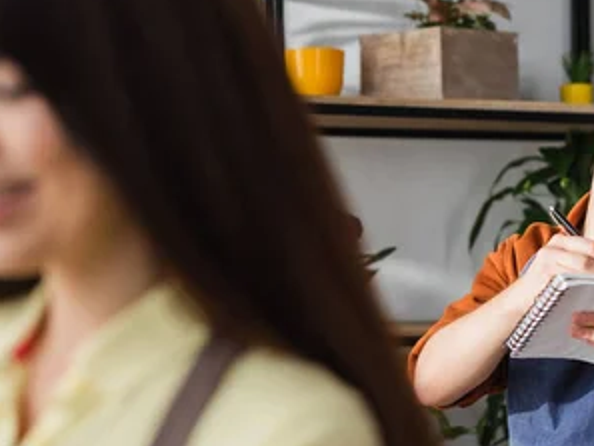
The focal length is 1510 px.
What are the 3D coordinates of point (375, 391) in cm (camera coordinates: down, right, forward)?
(7, 3, 66)

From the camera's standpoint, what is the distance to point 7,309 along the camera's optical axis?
0.76 meters

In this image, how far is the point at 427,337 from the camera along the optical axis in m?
2.12

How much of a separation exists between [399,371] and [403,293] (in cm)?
270

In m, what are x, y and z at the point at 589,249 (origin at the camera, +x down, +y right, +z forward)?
(0.03, 0.37, 1.89)

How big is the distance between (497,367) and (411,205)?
136cm

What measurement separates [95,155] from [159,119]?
29 mm

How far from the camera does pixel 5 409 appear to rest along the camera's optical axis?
694 mm

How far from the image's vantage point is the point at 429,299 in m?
3.39

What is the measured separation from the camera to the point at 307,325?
2.14 ft

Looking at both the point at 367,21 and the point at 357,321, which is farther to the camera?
the point at 367,21

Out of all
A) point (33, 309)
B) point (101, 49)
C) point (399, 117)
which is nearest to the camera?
point (101, 49)

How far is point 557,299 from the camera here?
1.79m

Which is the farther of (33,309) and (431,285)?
(431,285)

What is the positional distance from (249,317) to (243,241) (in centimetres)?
4

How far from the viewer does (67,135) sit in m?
0.59

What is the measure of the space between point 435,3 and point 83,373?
252 cm

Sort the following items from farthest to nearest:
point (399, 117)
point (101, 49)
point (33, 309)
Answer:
1. point (399, 117)
2. point (33, 309)
3. point (101, 49)

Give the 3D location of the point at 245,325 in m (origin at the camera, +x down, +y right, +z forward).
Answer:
(0.04, -0.02, 0.65)

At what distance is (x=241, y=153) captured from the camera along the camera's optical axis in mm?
612

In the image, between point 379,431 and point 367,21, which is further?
point 367,21

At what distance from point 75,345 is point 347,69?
2.65 meters

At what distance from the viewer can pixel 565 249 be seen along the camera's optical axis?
1.88 meters
